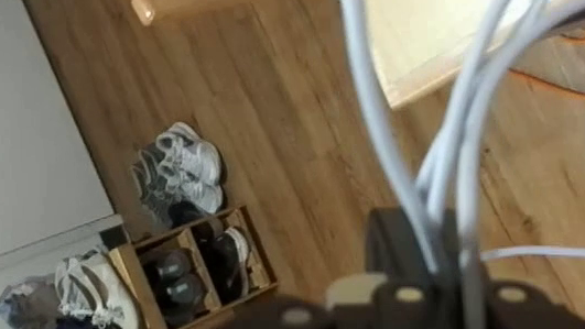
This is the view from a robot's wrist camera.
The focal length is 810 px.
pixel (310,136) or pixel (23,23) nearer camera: Pixel (310,136)
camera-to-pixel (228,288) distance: 2.2 meters
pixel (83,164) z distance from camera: 2.8 meters
